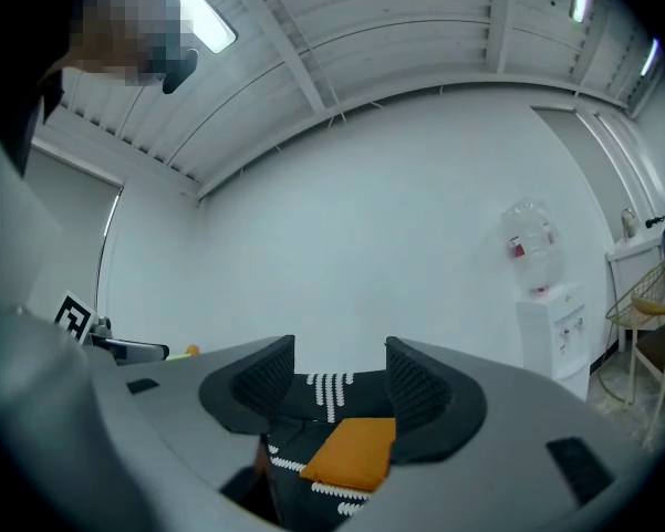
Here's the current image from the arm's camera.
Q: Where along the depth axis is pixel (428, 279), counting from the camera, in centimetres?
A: roughly 82.8 cm
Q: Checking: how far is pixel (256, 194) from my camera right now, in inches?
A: roughly 59.9 in
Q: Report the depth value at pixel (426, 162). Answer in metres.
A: roughly 0.937 m
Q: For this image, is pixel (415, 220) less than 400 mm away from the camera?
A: nope
